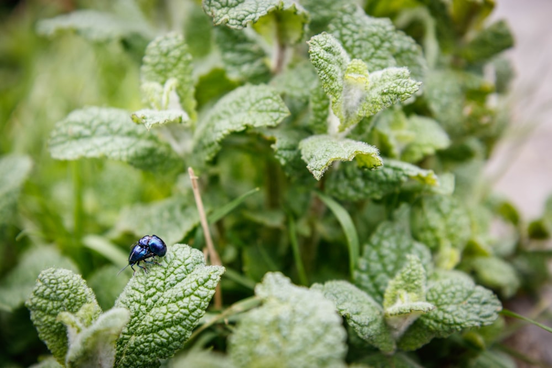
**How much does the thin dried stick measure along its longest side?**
Approx. 1.3 inches.

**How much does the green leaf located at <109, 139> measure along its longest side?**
Approx. 1.1 inches.

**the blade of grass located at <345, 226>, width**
Approx. 0.1 inches.

